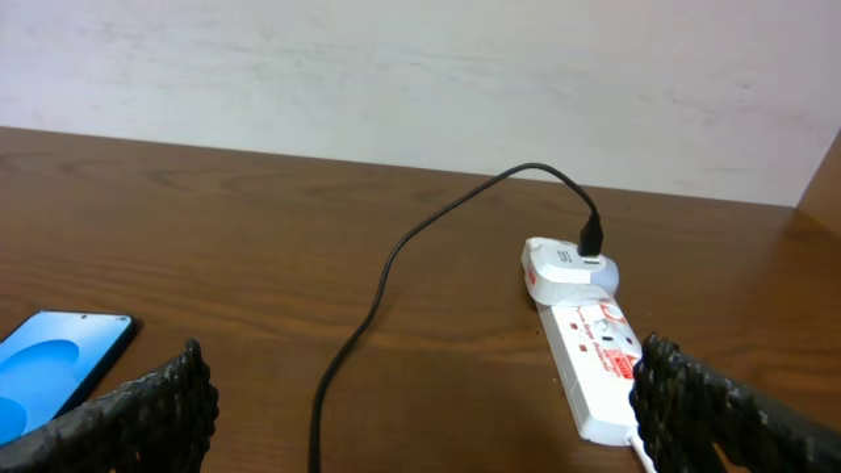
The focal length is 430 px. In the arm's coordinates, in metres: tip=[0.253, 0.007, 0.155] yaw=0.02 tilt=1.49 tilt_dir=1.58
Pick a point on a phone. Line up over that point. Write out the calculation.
Phone: pixel (62, 348)
Going straight down, the gripper lands: below the image
Error right in the image ≈ -0.227 m
Error up in the image ≈ 0.142 m
Image right, in the arm's axes = (cos(yaw), sin(yaw)) = (cos(0.02), sin(0.02)) = (1.000, 0.020)
Image up, in the arm's axes = (-sin(yaw), cos(yaw)) = (-0.020, 1.000)
Move = error right × image right + error up × image up = -0.227 × (1.000, 0.020) + 0.142 × (-0.020, 1.000) = (-0.230, 0.137) m
Target = tip + move = (0.253, 0.007) + (-0.230, 0.137) = (0.023, 0.144) m
Distance to move = √((-0.230)² + 0.137²) = 0.268 m
Lined up before the move (within 0.02 m)? 0.268 ≥ 0.02, so no
